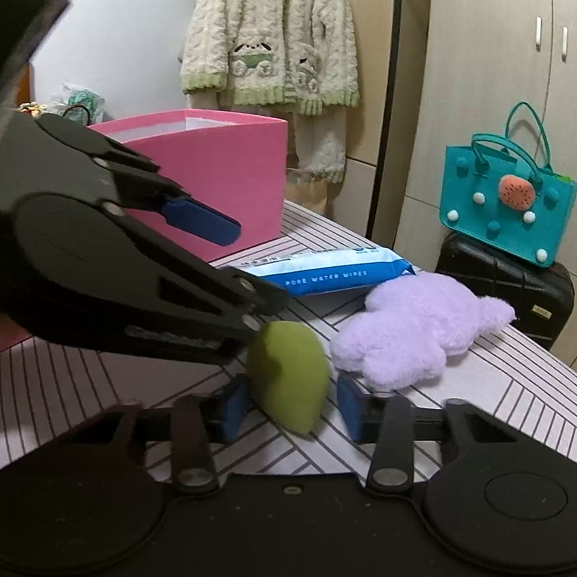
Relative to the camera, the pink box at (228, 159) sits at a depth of 220 millimeters.
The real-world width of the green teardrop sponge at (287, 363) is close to 38 millimeters.
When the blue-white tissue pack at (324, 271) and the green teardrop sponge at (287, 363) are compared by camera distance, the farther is the blue-white tissue pack.
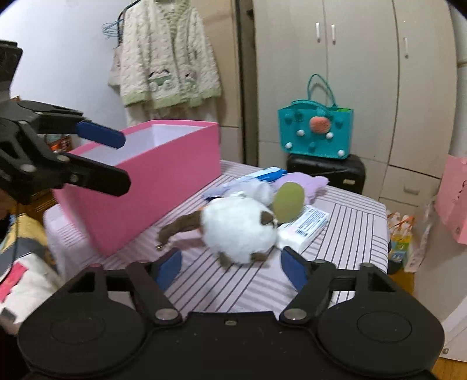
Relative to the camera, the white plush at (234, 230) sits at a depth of 209 millimeters.
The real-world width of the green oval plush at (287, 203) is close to 39 millimeters.
